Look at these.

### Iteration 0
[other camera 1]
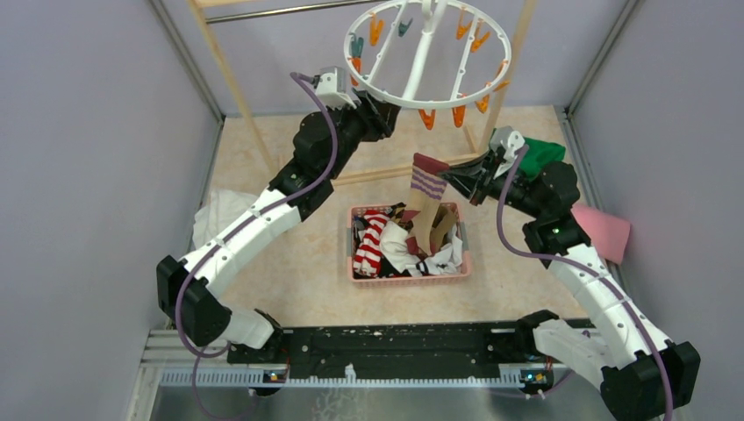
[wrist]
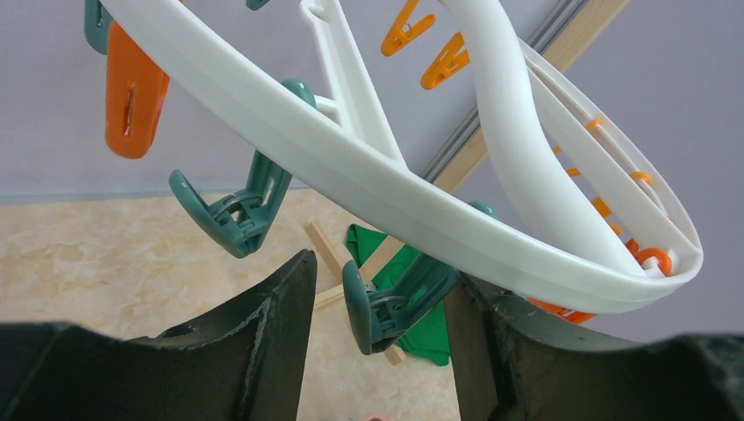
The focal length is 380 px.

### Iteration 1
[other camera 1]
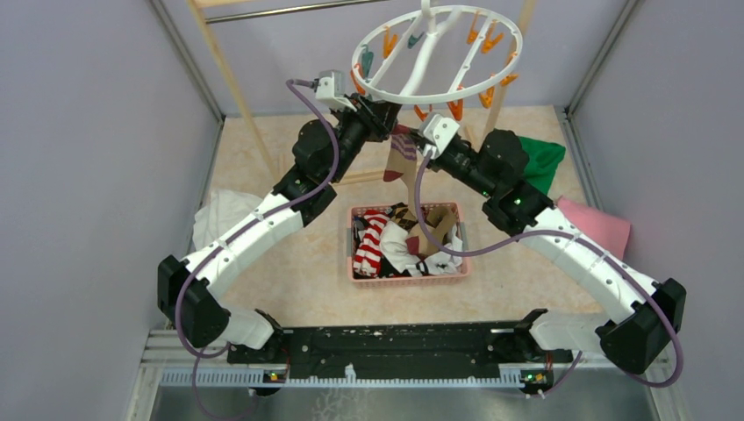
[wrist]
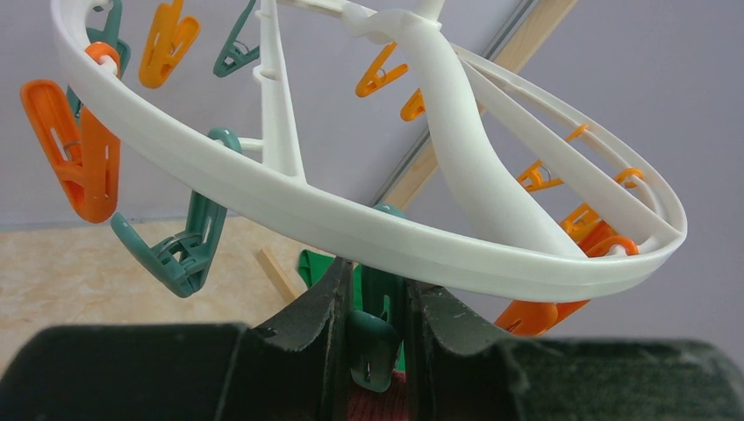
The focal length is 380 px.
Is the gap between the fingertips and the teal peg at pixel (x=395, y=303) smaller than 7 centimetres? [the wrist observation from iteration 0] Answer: yes
